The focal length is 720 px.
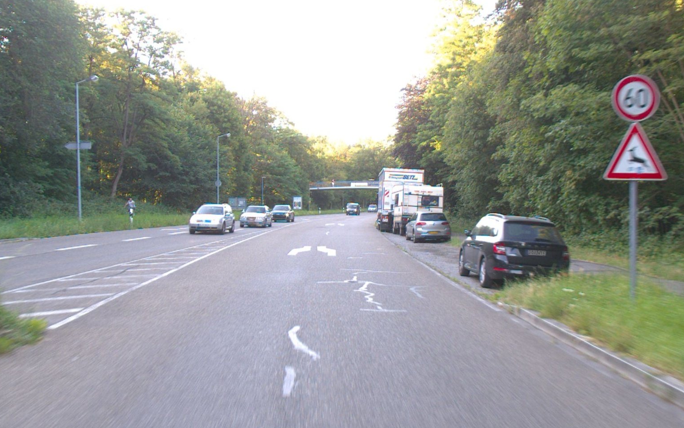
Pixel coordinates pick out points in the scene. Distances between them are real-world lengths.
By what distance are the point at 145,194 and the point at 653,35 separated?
53.4 meters

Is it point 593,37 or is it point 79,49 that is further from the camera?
point 79,49

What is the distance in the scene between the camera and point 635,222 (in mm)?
23475

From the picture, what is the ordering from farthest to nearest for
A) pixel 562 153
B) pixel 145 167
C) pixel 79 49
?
pixel 145 167 → pixel 79 49 → pixel 562 153

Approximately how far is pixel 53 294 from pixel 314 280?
203 inches

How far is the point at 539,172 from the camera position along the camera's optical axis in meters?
31.0

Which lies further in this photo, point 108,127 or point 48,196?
point 108,127

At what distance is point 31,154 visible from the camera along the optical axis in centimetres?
4358

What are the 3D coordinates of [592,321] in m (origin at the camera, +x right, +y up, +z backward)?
(2.86, -1.17, -8.30)

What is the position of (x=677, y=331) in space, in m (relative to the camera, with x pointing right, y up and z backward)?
(3.18, -1.06, -6.92)

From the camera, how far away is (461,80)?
46.5 metres

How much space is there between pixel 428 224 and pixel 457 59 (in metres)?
22.3

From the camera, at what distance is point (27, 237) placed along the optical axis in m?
28.5

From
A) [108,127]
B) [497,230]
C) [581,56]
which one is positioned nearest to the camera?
[497,230]

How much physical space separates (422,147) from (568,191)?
35730 millimetres

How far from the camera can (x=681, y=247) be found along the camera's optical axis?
2034 cm

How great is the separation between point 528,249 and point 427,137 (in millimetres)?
42739

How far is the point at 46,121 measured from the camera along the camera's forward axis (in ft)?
139

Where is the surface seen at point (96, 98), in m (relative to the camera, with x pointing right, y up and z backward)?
(-18.13, 8.13, -52.79)

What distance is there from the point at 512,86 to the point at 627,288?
18012mm

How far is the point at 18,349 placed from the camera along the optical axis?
7.38 meters

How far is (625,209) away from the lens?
23612 mm
